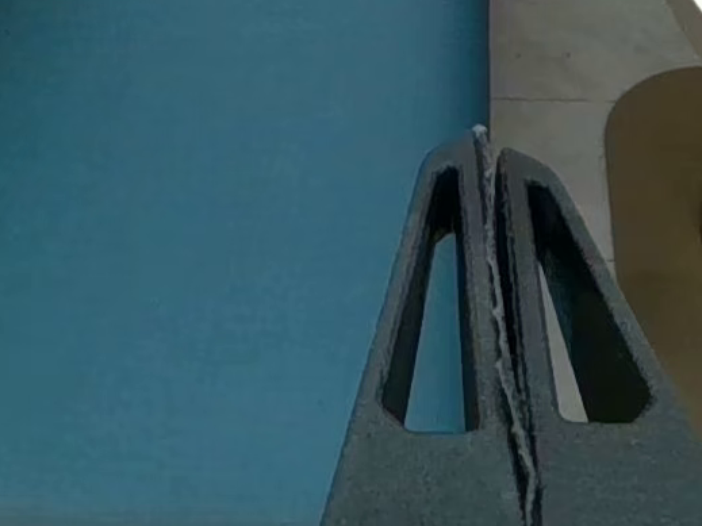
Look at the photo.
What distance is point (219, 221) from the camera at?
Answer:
From where the picture was taken, point (219, 221) is about 74.0 centimeters away.
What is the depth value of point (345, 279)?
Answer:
The picture puts point (345, 279) at a depth of 69.3 centimeters.
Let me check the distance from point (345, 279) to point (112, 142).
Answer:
The distance separating point (345, 279) and point (112, 142) is roughly 27.5 centimeters.
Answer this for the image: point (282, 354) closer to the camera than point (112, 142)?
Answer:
yep
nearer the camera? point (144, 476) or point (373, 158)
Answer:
In the comparison between point (144, 476) and point (373, 158), the closer to the camera is point (144, 476).
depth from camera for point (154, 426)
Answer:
The z-distance from the camera to point (154, 426) is 63.3 centimeters.
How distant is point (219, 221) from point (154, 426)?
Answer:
Point (219, 221) lies at a distance from point (154, 426) of about 18.7 centimeters.
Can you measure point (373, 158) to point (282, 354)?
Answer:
The real-world distance between point (373, 158) and point (282, 354) is approximately 20.7 centimeters.
